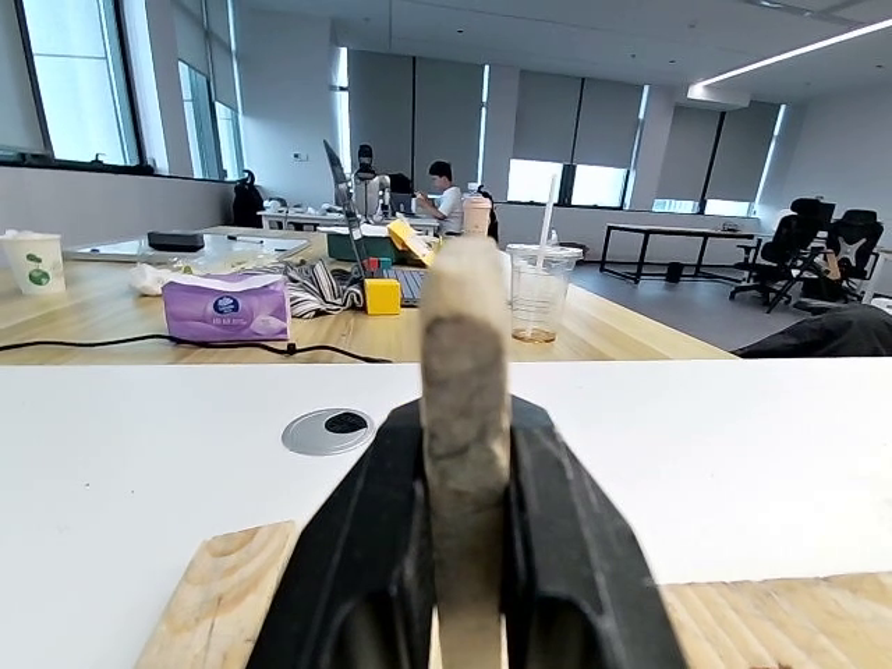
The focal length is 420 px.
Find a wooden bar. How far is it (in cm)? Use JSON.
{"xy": [467, 363], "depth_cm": 5.7}
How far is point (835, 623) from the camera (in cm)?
13.1
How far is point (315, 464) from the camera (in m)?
0.213
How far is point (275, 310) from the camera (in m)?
0.413
